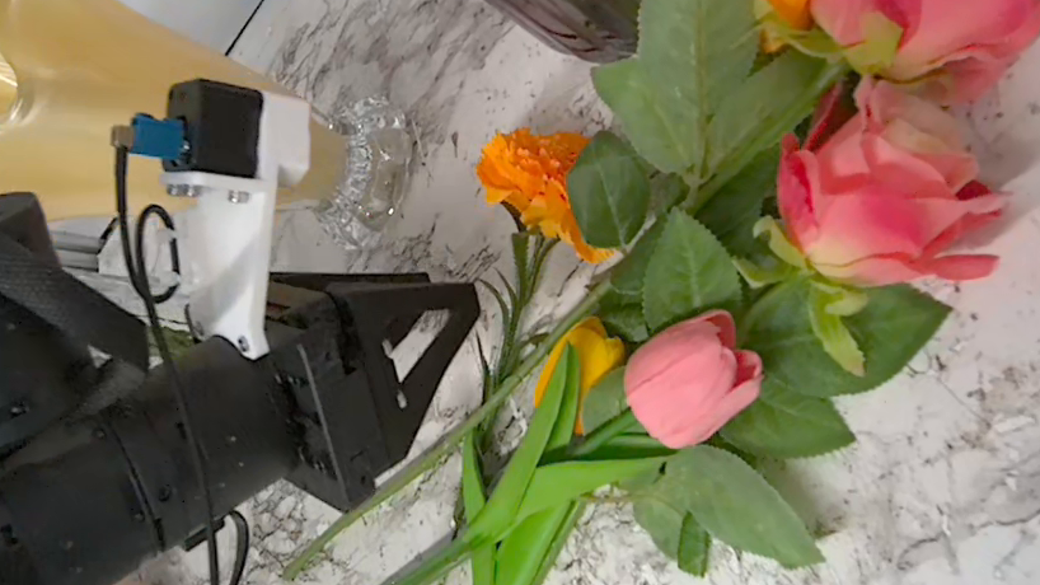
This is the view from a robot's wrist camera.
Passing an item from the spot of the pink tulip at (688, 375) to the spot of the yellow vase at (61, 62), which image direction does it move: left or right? left
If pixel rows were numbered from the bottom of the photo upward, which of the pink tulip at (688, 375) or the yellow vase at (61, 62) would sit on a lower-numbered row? the pink tulip
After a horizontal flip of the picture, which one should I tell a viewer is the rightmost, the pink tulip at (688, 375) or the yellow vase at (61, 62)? the yellow vase
